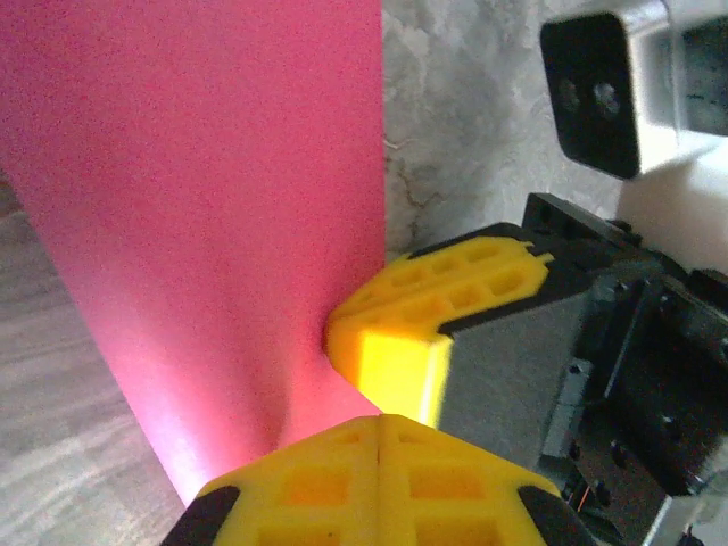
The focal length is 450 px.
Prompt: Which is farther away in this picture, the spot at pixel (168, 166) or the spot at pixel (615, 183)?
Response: the spot at pixel (615, 183)

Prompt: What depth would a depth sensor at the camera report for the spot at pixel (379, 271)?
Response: 5.7in

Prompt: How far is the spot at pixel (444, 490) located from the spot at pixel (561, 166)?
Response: 9.4in

